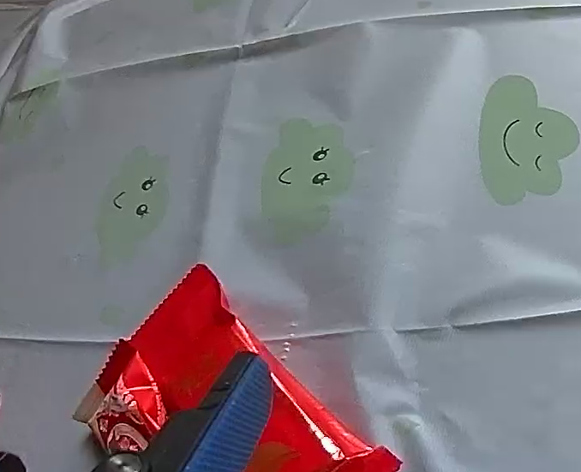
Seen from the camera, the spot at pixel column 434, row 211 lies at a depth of 0.203 m.
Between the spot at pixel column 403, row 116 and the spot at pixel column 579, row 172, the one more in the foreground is the spot at pixel column 579, row 172.
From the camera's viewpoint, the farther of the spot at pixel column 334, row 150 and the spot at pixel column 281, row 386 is the spot at pixel column 334, row 150.
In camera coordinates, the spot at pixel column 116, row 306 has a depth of 0.232 m.
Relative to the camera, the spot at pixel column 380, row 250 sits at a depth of 0.203 m.
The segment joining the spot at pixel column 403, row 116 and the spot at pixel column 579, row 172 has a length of 0.083 m.
